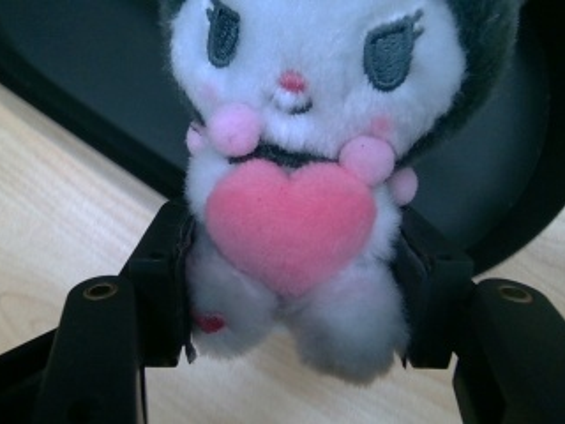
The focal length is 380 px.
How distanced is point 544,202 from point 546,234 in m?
0.030

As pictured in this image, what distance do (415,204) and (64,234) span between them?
0.162 metres

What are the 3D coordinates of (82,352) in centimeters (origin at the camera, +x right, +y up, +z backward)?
(-2.9, -2.1, -5.4)

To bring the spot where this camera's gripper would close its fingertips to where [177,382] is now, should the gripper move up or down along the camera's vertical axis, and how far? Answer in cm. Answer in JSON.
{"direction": "down", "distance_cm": 7.1}

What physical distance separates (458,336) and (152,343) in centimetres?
6.3

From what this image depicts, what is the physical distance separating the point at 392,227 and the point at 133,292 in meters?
0.058

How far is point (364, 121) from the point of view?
0.076 m

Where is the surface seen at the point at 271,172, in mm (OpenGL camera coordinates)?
(-2, 8, -77)

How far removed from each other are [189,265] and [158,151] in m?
0.103

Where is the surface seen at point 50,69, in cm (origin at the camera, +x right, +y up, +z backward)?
(-11.1, 6.8, -17.4)

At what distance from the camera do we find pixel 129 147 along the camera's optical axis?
0.172 meters

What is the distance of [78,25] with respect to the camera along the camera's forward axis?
17.2cm

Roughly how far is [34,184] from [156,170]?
0.208 ft

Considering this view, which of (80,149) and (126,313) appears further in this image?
(80,149)

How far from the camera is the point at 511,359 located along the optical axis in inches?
2.26

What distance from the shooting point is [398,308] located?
0.085 m

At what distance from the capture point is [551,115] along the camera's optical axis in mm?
163

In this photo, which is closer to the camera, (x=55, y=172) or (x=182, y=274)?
(x=182, y=274)

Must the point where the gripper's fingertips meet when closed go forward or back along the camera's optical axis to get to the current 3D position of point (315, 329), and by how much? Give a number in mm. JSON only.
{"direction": "back", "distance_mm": 31}

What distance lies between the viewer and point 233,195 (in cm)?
7.6

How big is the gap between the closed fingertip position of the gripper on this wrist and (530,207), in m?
0.103

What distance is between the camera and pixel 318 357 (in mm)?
82

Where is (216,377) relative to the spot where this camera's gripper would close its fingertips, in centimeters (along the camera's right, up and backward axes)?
(-3.0, -6.7, -6.0)

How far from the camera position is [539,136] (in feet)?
0.544

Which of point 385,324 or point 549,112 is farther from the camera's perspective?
point 549,112
